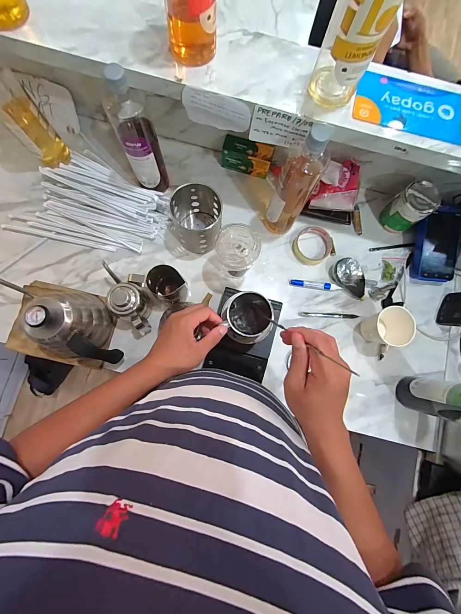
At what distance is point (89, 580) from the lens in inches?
5.83

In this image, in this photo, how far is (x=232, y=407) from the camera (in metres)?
0.332

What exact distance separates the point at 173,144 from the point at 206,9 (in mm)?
325

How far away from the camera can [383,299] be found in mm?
640

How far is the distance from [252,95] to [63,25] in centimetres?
31.4

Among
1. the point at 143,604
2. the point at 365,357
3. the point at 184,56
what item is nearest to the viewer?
the point at 143,604

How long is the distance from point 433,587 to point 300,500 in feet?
0.646

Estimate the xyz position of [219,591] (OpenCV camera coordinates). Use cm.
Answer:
(-0.6, 16.3, 16.0)

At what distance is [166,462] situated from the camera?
0.231 metres

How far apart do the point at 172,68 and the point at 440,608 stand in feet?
2.397

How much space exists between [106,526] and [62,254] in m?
0.602

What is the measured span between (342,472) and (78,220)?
673mm

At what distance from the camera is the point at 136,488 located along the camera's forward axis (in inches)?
7.97

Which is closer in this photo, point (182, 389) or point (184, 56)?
point (182, 389)

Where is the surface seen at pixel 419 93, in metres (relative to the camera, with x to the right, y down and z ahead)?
(0.298, -0.336, 0.440)

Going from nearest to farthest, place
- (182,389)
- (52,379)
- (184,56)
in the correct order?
1. (182,389)
2. (184,56)
3. (52,379)

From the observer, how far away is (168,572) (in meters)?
0.162

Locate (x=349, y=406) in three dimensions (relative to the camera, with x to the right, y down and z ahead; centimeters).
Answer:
(25.8, 21.5, 60.5)

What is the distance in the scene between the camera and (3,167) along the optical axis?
0.655 metres

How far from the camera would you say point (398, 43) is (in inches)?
32.87

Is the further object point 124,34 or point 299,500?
point 124,34

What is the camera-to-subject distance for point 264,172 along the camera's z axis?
2.144 feet

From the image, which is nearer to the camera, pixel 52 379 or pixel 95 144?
pixel 95 144
